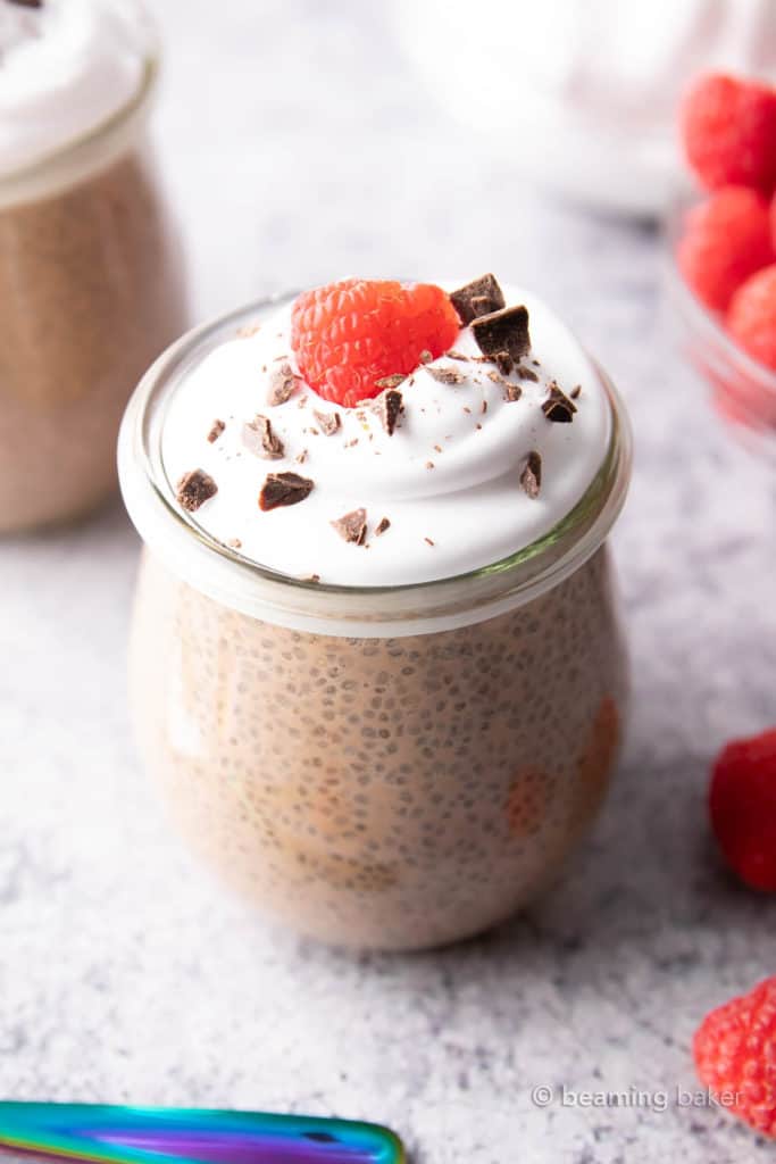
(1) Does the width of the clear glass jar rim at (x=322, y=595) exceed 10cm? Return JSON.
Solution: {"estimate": false}
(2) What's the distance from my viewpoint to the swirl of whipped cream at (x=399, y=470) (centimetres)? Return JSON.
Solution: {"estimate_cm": 27.8}
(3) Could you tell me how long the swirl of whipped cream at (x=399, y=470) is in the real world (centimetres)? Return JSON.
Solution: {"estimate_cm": 6.1}
